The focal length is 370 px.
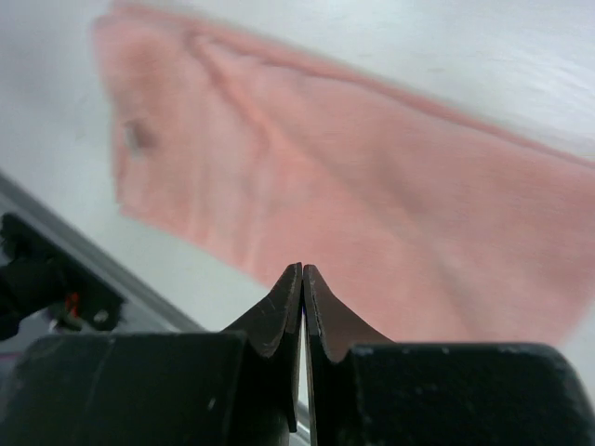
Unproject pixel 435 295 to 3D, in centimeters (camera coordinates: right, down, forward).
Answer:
(9.5, 4.9, 26.5)

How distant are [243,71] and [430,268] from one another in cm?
19.9

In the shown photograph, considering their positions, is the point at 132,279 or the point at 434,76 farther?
the point at 132,279

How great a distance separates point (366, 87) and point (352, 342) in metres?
0.202

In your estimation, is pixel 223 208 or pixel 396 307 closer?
pixel 396 307

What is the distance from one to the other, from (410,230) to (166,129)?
0.221m

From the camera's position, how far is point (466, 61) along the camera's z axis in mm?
211

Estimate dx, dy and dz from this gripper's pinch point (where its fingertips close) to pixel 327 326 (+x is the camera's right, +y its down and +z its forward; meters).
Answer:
(0.007, 0.005, -0.063)

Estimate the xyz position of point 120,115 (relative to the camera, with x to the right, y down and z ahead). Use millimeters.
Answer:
(-170, -105, 335)

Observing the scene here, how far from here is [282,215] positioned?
292 mm

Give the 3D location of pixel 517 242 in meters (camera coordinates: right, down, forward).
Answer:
(0.135, 0.009, 0.231)

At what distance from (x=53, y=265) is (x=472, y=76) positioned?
0.465 m

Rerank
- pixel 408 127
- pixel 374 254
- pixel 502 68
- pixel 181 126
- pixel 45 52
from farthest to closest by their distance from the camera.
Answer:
pixel 45 52 > pixel 181 126 > pixel 374 254 > pixel 408 127 > pixel 502 68

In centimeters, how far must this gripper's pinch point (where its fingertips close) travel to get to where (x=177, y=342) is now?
11.6

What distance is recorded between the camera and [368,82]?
0.237 m

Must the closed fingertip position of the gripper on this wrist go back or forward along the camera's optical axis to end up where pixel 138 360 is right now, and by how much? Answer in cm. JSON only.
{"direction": "back", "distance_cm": 11.7}

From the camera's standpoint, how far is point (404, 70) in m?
0.225

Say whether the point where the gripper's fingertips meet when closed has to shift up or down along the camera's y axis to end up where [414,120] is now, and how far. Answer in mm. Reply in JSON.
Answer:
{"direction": "up", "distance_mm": 87}

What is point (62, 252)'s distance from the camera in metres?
0.429

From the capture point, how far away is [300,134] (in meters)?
0.267

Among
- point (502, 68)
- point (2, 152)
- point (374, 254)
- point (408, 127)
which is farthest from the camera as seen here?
point (2, 152)

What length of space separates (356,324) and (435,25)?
0.652 ft

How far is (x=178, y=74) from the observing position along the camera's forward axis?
0.294 m

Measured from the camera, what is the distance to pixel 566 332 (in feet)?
0.774

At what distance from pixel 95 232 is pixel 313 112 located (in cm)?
29.6

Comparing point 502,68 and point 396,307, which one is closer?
point 502,68

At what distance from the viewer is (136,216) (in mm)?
370
